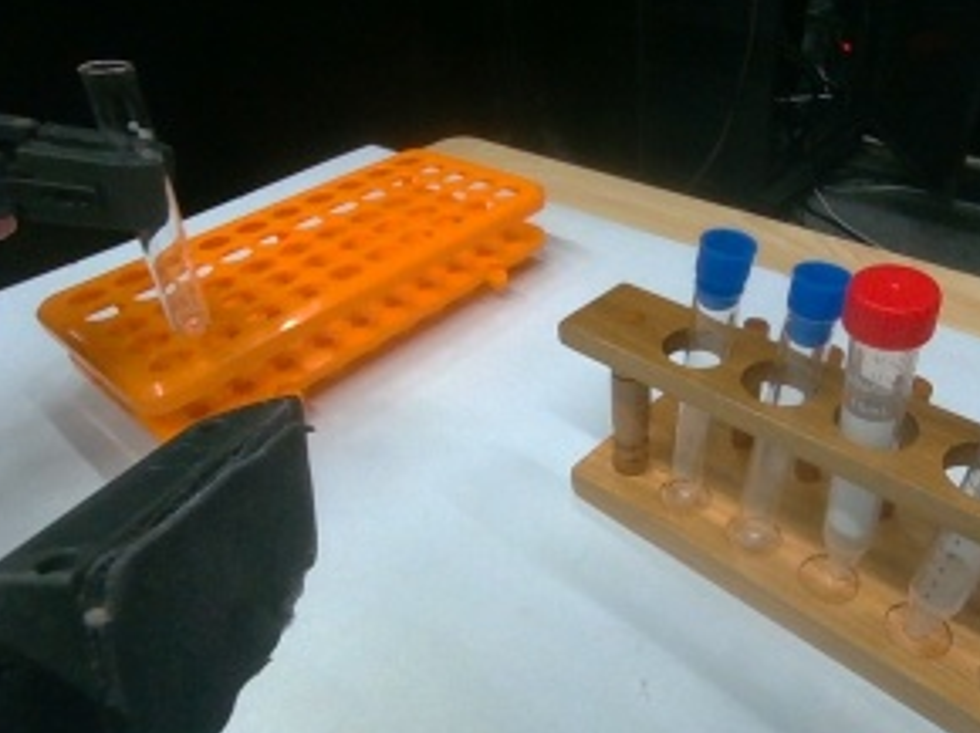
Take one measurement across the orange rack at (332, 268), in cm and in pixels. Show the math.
Actual span ≈ 23.9 cm
Edges: (93, 378), (541, 196)
Span in the image = √((541 - 93)² + (378 - 196)²) = 484 px
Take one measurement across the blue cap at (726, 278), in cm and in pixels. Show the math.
Actual span ≈ 2.2 cm
Edges: (726, 231), (726, 309)
Span in the image = 309 - 231 = 78 px
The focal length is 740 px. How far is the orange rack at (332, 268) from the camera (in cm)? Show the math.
Depth = focal length · actual span / span in the image = 740 · 23.9 / 484 = 36.5 cm
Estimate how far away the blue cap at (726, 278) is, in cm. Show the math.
Depth = focal length · actual span / span in the image = 740 · 2.2 / 78 = 20.9 cm
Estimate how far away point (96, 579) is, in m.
0.056
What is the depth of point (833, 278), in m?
0.194
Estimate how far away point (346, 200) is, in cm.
43.3
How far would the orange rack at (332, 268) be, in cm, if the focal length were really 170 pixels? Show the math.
Depth = focal length · actual span / span in the image = 170 · 23.9 / 484 = 8.4 cm
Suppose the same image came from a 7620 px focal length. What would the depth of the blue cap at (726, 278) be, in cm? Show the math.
Depth = focal length · actual span / span in the image = 7620 · 2.2 / 78 = 214.9 cm
